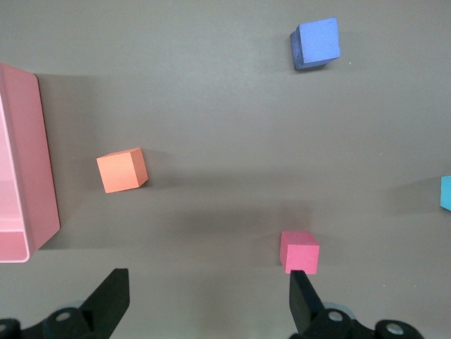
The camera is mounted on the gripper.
For the fingers to point straight at the blue block @ (315, 44), how much horizontal and vertical travel is needed, in cm? Answer in a sentence.

Before approaching the blue block @ (315, 44), the arm must first move 14.6 cm right and 23.8 cm up.

Quick one: depth of the blue block @ (315, 44), in cm? Answer in a sentence.

The distance from the camera to the blue block @ (315, 44) is 42.2 cm.

